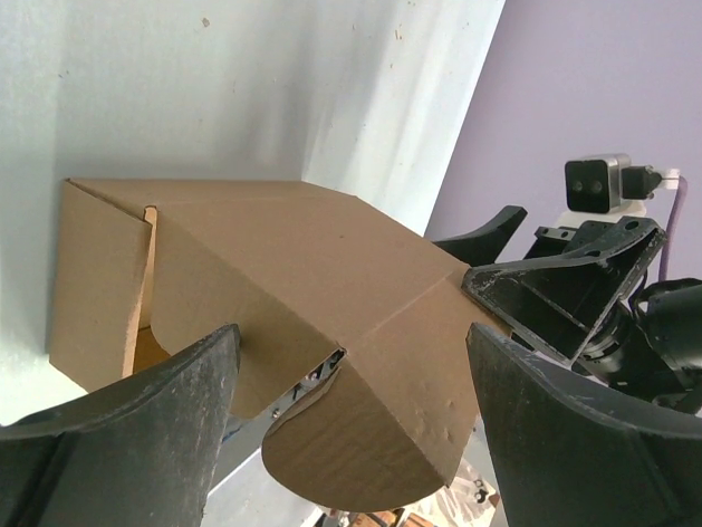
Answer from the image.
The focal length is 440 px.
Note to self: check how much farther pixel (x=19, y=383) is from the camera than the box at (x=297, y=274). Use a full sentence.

Pixel (x=19, y=383) is more remote from the camera than the box at (x=297, y=274) by 0.041 m.

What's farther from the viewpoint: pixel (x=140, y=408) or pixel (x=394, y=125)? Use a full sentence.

Given pixel (x=140, y=408) and pixel (x=394, y=125), the farther one from the lens is pixel (x=394, y=125).

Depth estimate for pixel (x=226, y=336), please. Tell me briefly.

The picture puts pixel (x=226, y=336) at a depth of 0.134 m.

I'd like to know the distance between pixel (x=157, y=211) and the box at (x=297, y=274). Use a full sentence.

Between pixel (x=157, y=211) and the box at (x=297, y=274), the distance is 0.058 m.

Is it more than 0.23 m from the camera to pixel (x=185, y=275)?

No.

